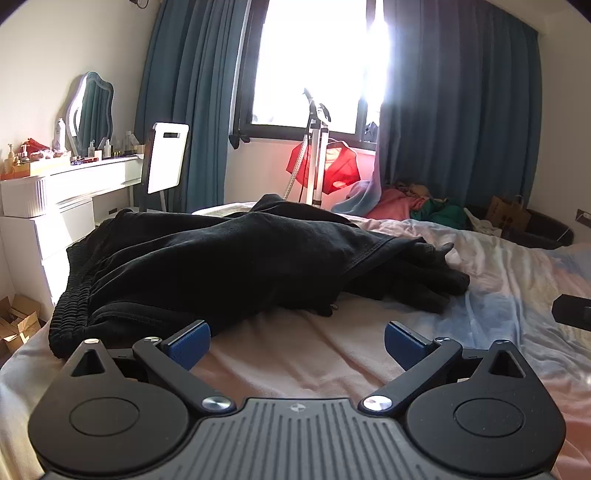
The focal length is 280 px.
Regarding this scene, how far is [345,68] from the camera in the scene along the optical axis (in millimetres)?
1573

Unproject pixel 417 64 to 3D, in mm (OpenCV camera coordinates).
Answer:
(764, -1214, 1301)

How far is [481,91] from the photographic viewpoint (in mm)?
1312

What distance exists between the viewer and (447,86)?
135.3 cm

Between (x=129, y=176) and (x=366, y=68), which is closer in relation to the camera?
(x=129, y=176)

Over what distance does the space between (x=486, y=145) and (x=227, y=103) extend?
1786 millimetres

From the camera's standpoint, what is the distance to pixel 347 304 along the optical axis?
1.265 ft

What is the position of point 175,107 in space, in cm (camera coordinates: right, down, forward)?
(-83.8, -102.7, 156.4)

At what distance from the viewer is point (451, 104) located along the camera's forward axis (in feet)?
4.582

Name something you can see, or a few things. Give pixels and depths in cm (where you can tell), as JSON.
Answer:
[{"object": "paper bag", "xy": [506, 214], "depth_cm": 141.4}, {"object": "garment steamer", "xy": [318, 155]}, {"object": "bed", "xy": [517, 273], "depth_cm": 57.7}, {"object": "white chair", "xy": [166, 163], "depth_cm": 121.4}, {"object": "white dresser", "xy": [55, 207]}]

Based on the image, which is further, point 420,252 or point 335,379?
point 420,252

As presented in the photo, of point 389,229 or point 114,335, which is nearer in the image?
point 114,335

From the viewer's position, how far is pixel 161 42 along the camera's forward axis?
134.6cm

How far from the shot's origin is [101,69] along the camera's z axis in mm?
1043

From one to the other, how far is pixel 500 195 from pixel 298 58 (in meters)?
1.749

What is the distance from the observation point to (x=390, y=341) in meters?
0.127

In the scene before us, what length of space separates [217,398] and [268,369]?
0.211 metres

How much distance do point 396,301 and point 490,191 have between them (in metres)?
1.774
